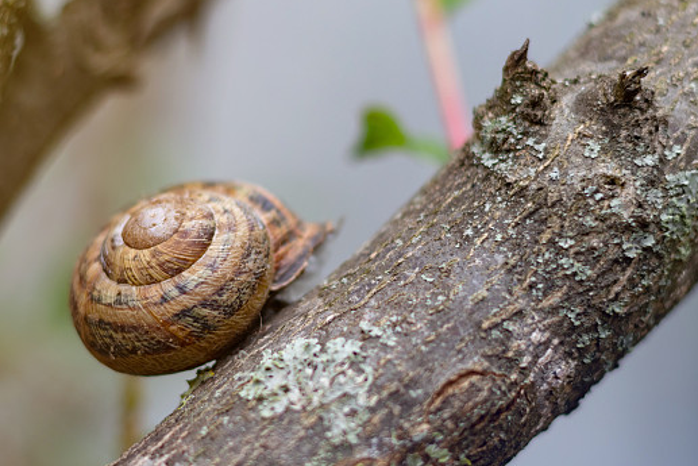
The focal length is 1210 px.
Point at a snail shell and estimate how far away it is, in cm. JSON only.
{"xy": [186, 274], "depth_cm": 14.9}
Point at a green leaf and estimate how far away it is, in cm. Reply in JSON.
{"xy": [394, 138], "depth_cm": 19.6}
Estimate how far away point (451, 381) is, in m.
0.13
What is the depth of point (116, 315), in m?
0.15
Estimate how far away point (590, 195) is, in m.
0.14
